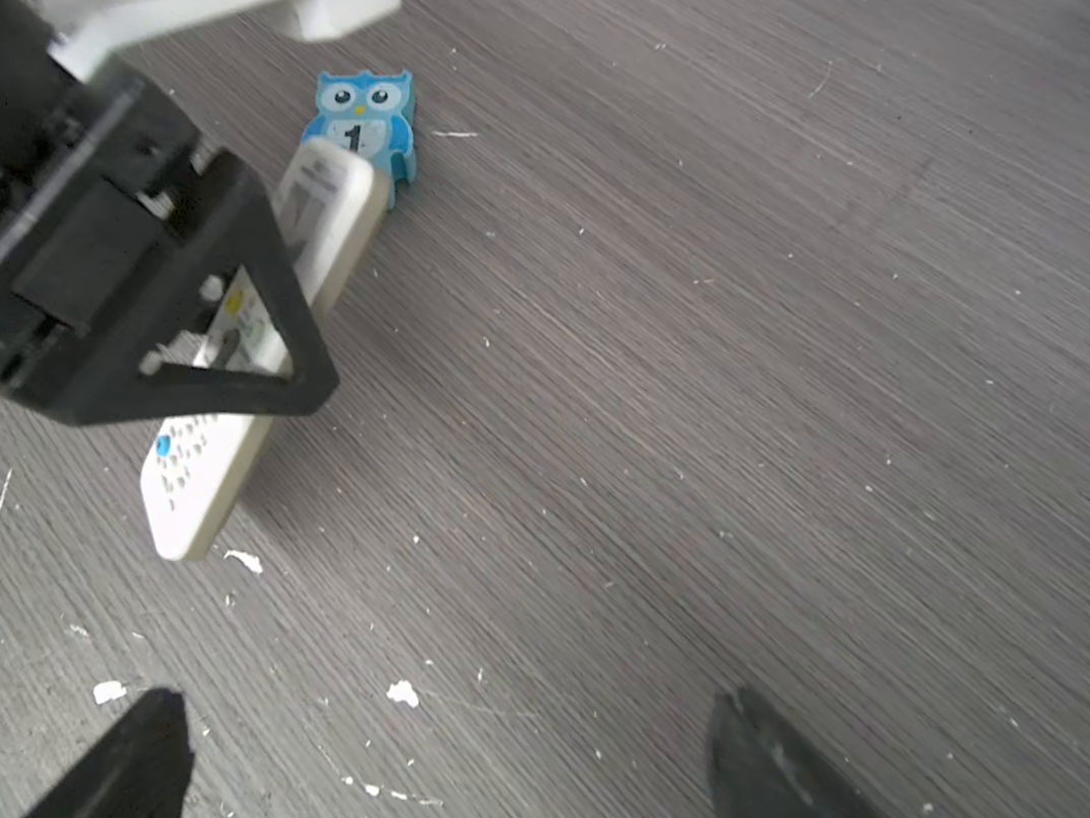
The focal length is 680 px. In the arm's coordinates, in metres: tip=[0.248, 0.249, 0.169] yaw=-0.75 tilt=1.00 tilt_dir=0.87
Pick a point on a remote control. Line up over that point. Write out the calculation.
Remote control: at (196, 492)
Going straight down, the gripper lands at: (479, 743)
Gap right in the picture ≈ -0.083 m
Gap up in the picture ≈ 0.063 m
Picture right, in the arm's axes = (cos(yaw), sin(yaw)) = (cos(-0.75), sin(-0.75)) = (0.732, -0.682)
Picture up, in the arm's axes = (-sin(yaw), cos(yaw)) = (0.682, 0.732)
Move = gap right * picture right + gap up * picture up = -0.083 * (0.732, -0.682) + 0.063 * (0.682, 0.732) = (-0.018, 0.103) m
Goal = tip + move = (0.248, 0.249) + (-0.018, 0.103) = (0.230, 0.352) m
Distance to move = sqrt((-0.018)^2 + 0.103^2) = 0.105 m
Lined up before the move (within 0.02 m)? 0.105 >= 0.02, so no
